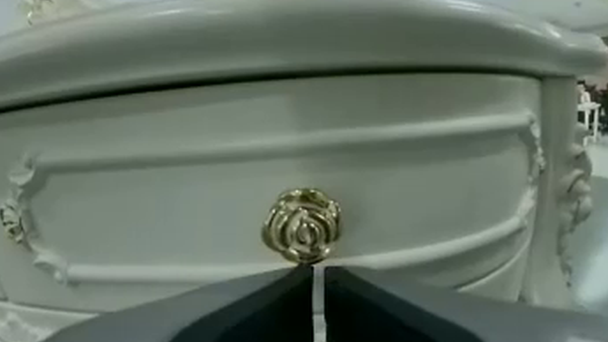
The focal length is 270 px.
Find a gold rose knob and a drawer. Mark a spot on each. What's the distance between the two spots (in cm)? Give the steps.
Gold rose knob: at (304, 223), depth ≈ 11.3 cm
Drawer: at (118, 200), depth ≈ 11.1 cm
Difference in the image plane ≈ 9.3 cm
Depth difference = 11.3 − 11.1 = 0.2 cm
Distance = √(difference in the image plane² + depth difference²) = √(9.3² + 0.2²) = 9.3 cm
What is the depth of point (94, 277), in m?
0.110
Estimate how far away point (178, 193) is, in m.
0.114
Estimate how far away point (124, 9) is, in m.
0.086
